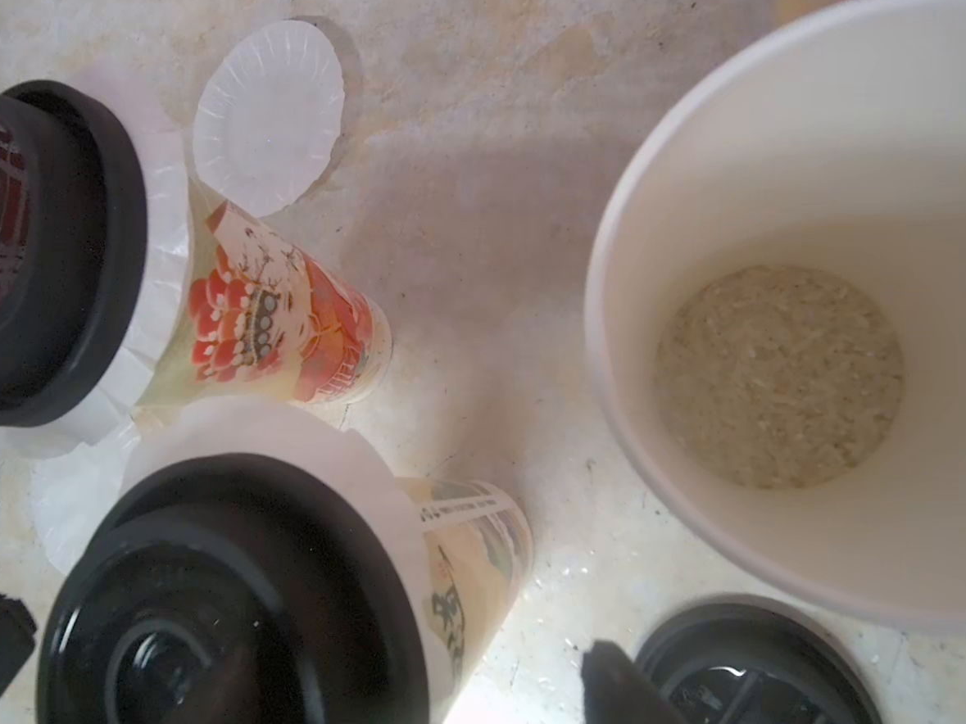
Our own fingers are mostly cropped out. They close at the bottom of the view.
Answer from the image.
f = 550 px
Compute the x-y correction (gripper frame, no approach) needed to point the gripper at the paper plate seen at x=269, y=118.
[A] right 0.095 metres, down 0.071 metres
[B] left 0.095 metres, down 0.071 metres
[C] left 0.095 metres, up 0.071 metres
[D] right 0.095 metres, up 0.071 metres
C
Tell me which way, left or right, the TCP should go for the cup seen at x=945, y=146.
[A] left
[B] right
B
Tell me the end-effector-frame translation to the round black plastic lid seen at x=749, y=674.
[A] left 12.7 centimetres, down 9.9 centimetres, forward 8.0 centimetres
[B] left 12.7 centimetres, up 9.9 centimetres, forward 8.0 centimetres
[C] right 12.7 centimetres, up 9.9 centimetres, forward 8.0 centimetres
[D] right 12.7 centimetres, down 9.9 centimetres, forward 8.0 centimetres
D
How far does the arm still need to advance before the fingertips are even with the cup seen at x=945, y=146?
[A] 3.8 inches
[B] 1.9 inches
B
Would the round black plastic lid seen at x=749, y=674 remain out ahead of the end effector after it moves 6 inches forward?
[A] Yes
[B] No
B
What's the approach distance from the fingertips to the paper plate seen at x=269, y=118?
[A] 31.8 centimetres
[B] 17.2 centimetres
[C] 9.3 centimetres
A
